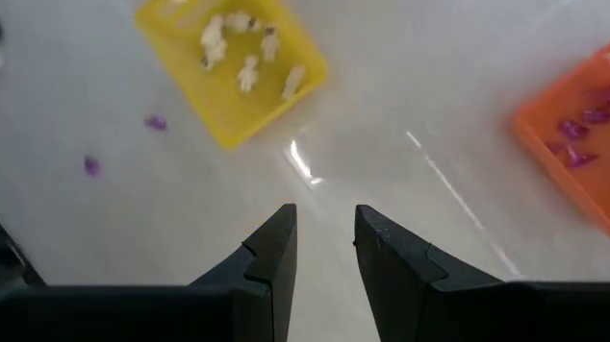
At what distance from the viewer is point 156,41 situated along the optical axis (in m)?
0.274

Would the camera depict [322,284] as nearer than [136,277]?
Yes

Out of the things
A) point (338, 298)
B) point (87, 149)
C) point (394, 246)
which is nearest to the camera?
point (394, 246)

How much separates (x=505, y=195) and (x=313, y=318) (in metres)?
0.227

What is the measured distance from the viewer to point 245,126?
1.039 feet

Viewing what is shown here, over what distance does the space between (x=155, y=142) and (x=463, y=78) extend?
12.58 inches

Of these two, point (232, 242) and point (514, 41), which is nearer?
point (514, 41)

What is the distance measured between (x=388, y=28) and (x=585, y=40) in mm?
166

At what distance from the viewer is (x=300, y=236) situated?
0.326 meters

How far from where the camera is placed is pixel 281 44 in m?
0.300

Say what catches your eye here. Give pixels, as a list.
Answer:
- orange mesh basket (549,133)

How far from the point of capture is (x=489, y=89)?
283mm

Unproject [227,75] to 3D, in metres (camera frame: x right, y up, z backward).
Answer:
(-0.078, 0.097, -0.315)

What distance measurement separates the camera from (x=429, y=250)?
0.073 meters

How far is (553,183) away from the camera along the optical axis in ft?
0.923

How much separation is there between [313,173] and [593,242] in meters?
0.262

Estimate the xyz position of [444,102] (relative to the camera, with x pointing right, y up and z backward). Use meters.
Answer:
(0.130, 0.064, -0.290)

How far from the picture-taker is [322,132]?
0.311 metres
